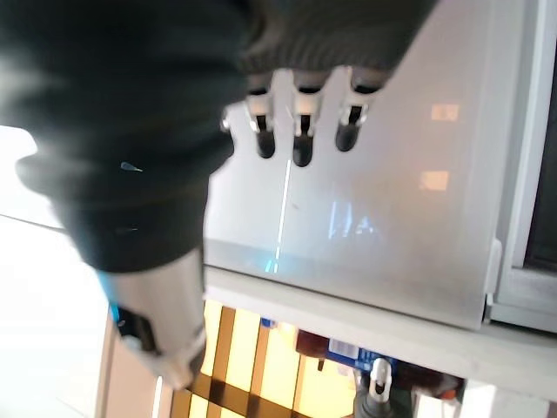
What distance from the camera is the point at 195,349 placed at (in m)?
0.10

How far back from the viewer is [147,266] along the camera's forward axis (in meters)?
0.07

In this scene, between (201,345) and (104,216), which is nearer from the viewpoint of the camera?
(104,216)

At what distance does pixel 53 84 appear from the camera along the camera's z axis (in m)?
0.05

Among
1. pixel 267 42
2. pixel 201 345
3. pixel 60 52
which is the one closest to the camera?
pixel 60 52

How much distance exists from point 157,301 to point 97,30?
67mm

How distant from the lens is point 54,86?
0.157 feet

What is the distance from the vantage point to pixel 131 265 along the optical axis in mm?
74

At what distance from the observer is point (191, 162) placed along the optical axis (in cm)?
6.4

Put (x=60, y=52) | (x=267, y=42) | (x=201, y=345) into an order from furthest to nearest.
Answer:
(x=201, y=345) > (x=267, y=42) > (x=60, y=52)

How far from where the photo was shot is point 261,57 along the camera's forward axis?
69 millimetres

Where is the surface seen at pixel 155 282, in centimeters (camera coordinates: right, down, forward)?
(-3.1, 1.7, 7.9)

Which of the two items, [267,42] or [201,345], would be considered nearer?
[267,42]

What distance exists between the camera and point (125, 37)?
0.148 feet

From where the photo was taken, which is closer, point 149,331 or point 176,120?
point 176,120

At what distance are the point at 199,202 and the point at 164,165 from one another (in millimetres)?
15

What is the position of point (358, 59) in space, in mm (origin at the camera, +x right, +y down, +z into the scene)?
(26, -45, 77)

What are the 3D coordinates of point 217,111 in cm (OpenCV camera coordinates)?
(-1.1, -2.5, 6.2)

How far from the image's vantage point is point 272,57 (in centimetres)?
6.9

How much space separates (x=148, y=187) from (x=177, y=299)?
0.129 ft

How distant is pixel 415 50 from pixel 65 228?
381 millimetres
